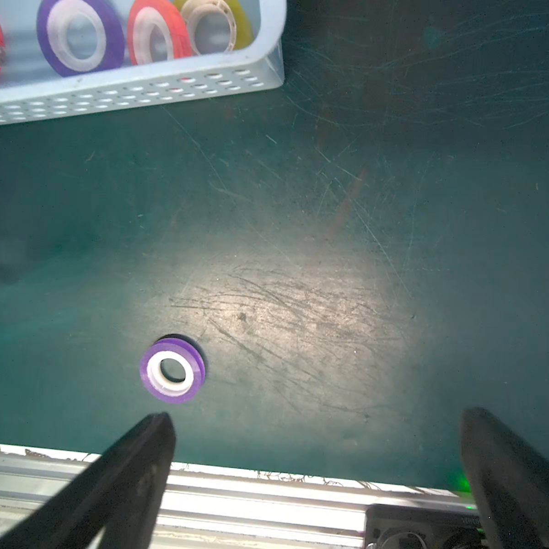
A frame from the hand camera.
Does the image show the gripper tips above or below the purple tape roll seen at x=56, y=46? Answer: below
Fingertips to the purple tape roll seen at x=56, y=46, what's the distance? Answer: 0.280 meters
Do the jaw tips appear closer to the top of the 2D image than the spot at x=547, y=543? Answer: yes
